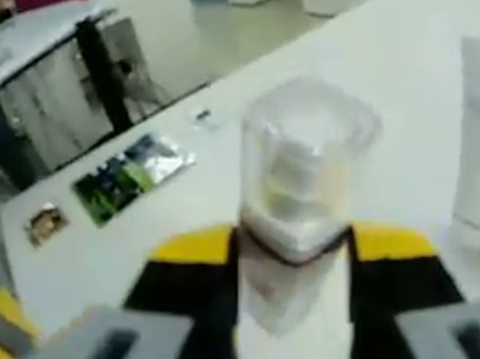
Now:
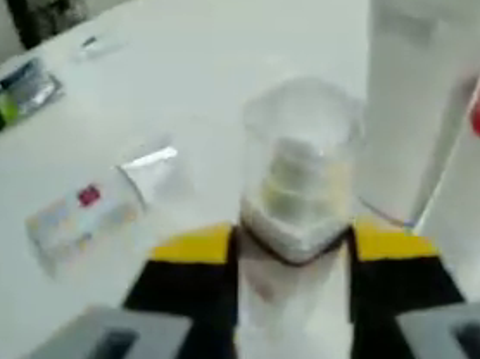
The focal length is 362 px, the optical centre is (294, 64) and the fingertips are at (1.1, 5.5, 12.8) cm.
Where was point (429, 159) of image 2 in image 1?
out of view
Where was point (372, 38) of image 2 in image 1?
[466, 118]
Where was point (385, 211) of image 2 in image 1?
[475, 222]
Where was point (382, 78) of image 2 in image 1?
[473, 140]
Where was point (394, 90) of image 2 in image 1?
out of view
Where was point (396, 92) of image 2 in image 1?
out of view
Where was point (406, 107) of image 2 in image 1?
out of view
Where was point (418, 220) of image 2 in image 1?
out of view
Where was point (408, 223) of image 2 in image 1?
out of view
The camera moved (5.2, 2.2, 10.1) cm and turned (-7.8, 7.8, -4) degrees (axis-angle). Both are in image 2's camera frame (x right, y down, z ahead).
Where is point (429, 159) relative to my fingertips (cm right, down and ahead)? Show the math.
Match in image 1: out of view, so can't triangulate
Depth by eye ~ 14.1 cm
Right of the camera ~ 5.6 cm
Down from the camera ~ 4.0 cm
Offset = (right, down, depth) - fingertips = (5.6, 4.0, 14.1) - (1.1, 5.5, 12.8) = (4.5, -1.5, 1.3) cm
Would the fingertips close on that exact spot? maybe
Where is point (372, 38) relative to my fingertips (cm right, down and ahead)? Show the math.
Match in image 1: (466, 118)
Lens distortion: too large to triangulate
Depth by eye ~ 14.3 cm
Right of the camera = (x - centre x) * depth / focal length = (372 - 294) * 14.3 / 362 = 3.1 cm
Down from the camera = (y - centre y) * depth / focal length = (38 - 64) * 14.3 / 362 = -1.0 cm
Offset = (right, down, depth) - fingertips = (3.1, -1.0, 14.3) - (1.1, 5.5, 12.8) = (2.0, -6.5, 1.5) cm
Would the fingertips close on that exact spot? no
